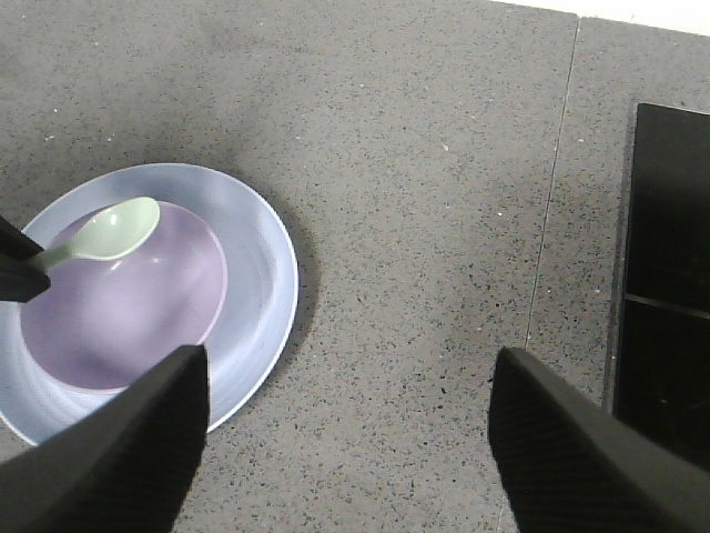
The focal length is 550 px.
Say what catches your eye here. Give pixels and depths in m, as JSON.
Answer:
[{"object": "counter", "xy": [421, 168], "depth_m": 0.470}]

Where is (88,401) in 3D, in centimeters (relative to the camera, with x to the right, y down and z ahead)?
(-18.1, 10.5, 37.5)

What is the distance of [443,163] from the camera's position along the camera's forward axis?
1.544 ft

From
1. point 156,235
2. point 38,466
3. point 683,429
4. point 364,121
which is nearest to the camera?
point 38,466

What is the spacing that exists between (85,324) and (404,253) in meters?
0.24

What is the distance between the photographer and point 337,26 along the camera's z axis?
55.7cm

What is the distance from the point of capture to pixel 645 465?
0.07 metres

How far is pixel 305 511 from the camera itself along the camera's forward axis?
347 mm

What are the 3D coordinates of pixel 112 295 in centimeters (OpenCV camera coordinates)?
(-17.8, 3.6, 40.5)

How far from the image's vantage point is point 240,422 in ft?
1.23

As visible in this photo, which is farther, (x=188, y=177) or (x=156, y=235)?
(x=188, y=177)

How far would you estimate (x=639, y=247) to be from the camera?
0.42m

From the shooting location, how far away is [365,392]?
14.97 inches

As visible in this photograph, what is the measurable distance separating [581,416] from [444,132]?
1.378ft

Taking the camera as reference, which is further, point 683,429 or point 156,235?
point 156,235

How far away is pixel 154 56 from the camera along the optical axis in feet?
1.80

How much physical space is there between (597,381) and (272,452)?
224 mm

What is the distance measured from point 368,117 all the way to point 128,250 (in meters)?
0.25
